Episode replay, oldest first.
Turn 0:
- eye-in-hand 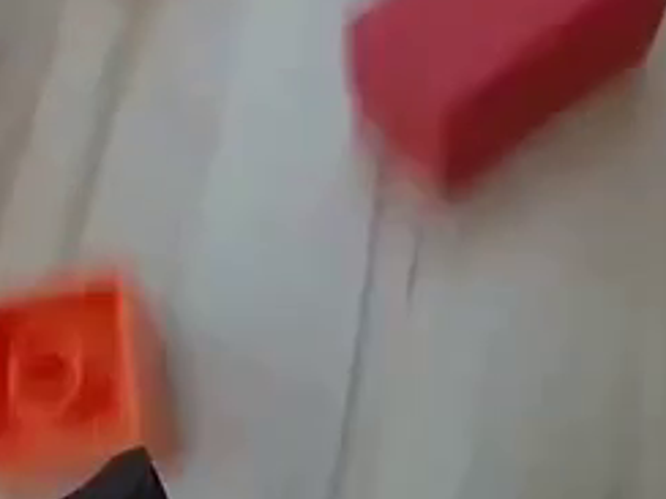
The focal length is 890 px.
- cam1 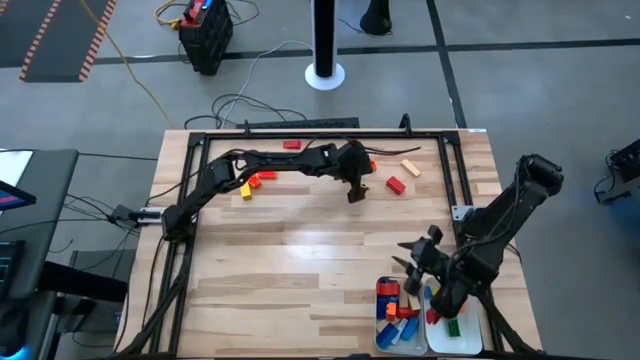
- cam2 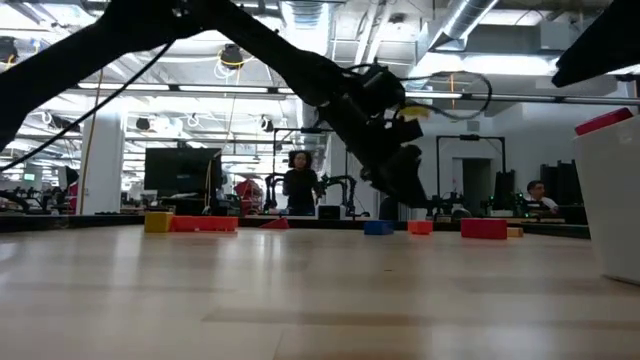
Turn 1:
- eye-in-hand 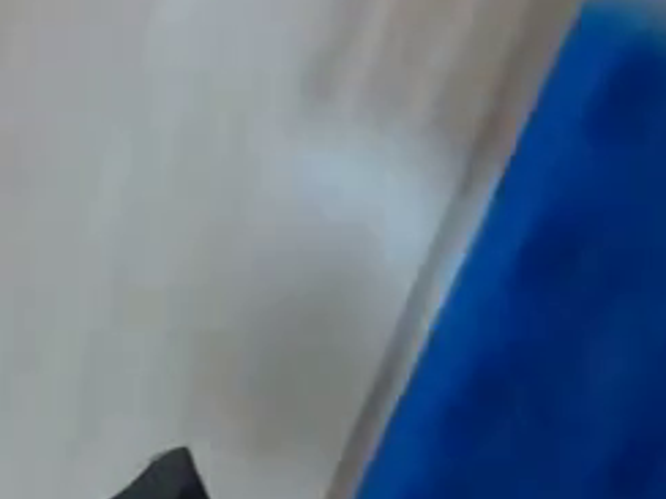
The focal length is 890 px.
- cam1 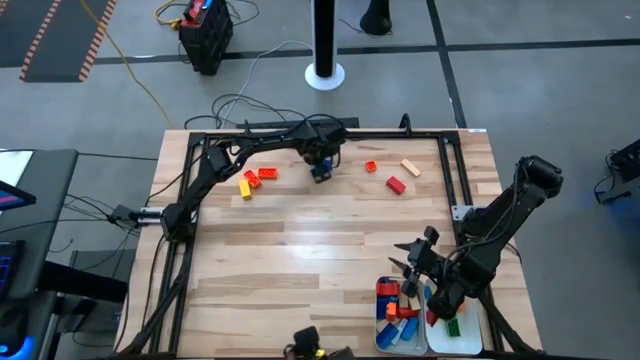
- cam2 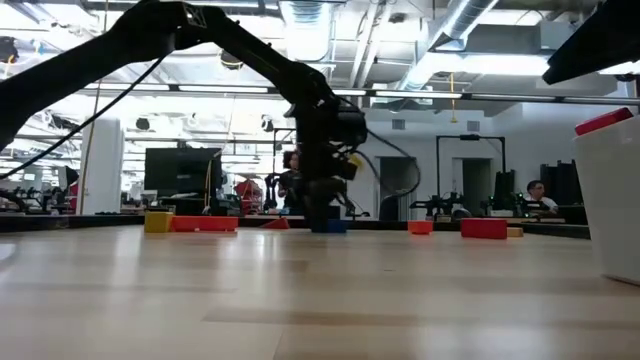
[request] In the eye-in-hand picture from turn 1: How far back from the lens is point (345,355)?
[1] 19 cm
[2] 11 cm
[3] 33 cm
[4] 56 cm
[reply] 2
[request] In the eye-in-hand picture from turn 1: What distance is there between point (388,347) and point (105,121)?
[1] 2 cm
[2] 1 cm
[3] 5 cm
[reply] 3
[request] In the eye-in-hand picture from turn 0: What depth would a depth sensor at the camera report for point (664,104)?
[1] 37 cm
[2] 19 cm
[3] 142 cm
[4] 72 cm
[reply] 2
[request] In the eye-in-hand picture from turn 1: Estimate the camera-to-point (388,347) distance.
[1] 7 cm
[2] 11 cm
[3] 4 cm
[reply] 2
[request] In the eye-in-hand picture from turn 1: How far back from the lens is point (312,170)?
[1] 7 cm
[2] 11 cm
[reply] 2
